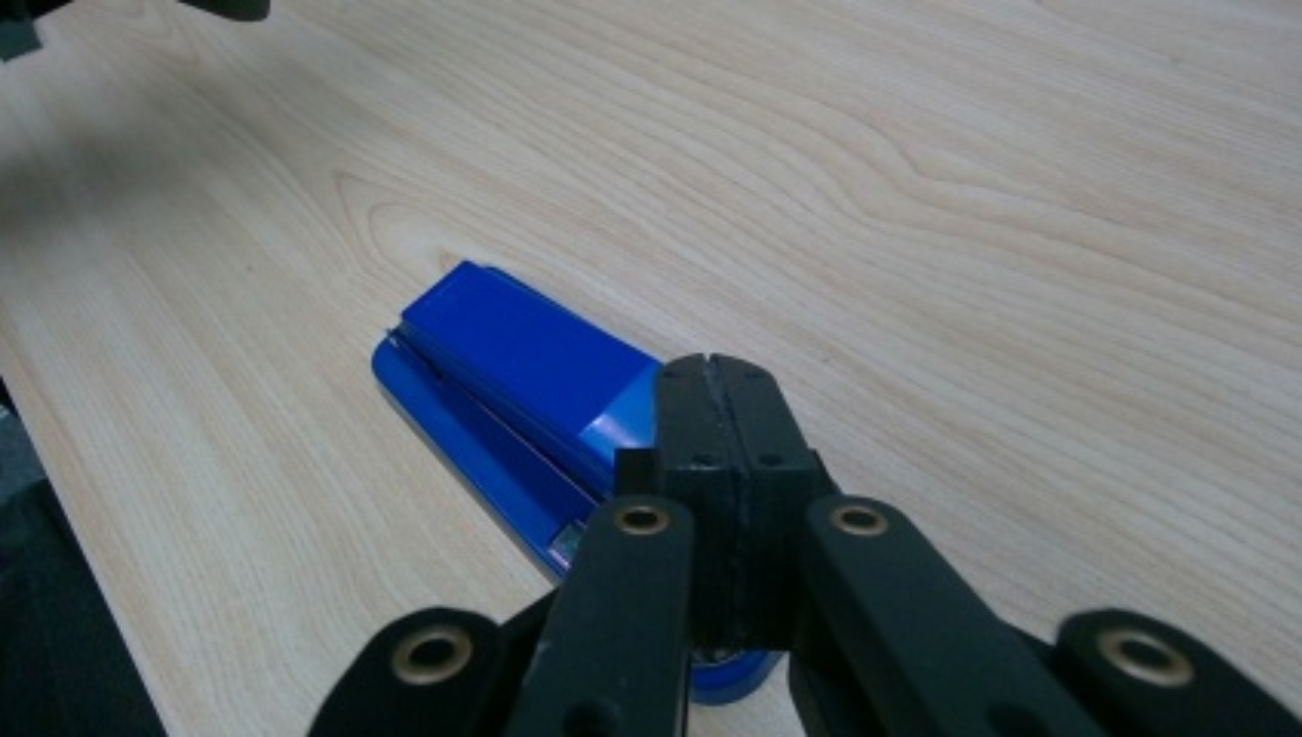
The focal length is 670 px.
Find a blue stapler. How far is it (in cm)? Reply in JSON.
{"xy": [517, 385], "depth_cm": 16.0}
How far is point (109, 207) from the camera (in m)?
0.27
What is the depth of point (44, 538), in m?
0.26
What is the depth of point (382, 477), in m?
0.18
